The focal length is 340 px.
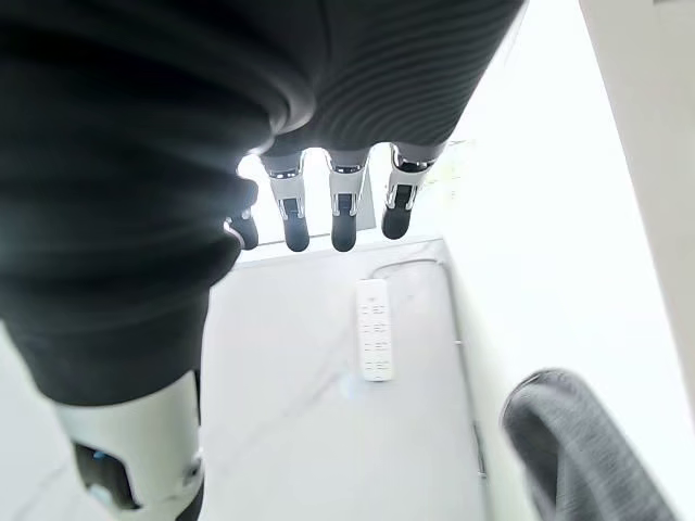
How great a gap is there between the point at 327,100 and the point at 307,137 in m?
0.016

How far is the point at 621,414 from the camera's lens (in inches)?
9.43

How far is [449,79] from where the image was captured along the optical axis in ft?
0.264

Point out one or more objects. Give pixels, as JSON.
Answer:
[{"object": "white power strip", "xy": [371, 342]}]

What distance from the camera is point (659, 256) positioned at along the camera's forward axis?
0.202 metres

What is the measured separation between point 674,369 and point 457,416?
1.840 feet

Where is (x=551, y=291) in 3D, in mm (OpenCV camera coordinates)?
(222, 14, 347)

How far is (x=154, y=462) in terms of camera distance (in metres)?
0.072

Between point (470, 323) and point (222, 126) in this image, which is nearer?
point (222, 126)

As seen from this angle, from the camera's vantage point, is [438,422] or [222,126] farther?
[438,422]

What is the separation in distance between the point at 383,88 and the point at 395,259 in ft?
2.290

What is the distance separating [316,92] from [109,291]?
0.191 ft

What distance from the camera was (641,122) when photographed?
209mm

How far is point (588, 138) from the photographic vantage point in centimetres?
25.9

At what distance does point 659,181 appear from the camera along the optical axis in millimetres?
200

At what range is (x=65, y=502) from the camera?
70.6cm

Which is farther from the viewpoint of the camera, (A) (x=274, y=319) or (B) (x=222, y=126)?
(A) (x=274, y=319)

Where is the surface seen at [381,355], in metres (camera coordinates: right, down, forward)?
(0.111, 0.169, 0.743)
